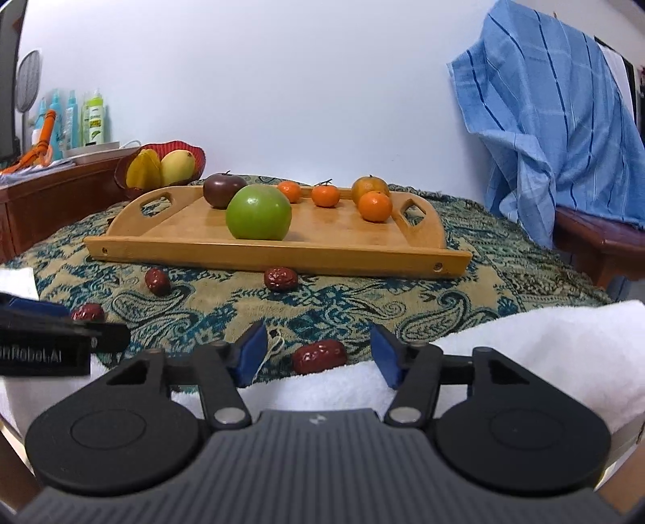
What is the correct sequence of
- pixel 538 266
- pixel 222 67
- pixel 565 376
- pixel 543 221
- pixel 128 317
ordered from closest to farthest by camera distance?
pixel 565 376 → pixel 128 317 → pixel 538 266 → pixel 543 221 → pixel 222 67

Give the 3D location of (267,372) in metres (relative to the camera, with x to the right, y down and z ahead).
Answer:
(-0.030, 0.067, 0.165)

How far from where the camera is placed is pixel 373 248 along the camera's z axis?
242 millimetres

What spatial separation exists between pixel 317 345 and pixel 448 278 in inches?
5.78

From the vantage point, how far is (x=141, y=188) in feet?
1.715

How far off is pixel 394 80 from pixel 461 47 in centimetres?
24.0

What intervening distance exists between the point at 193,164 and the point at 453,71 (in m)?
0.679

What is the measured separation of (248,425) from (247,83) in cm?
84.1

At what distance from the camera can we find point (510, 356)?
14.5 cm

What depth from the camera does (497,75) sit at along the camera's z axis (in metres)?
0.591

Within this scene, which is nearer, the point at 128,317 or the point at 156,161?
the point at 128,317

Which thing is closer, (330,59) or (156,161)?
(156,161)

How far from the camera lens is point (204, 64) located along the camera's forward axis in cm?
68.0

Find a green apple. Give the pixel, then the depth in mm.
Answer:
[259, 213], 248 mm

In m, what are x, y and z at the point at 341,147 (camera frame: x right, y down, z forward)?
(0.059, -0.291, 0.758)

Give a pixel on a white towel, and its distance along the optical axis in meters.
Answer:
(524,343), 0.152 meters

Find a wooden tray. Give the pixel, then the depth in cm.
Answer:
(282, 250), 24.2 cm

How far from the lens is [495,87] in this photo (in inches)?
24.25

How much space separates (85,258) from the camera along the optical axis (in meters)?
0.265

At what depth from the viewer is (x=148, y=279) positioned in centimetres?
21.7

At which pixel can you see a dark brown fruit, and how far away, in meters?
(221, 190), 0.386 meters
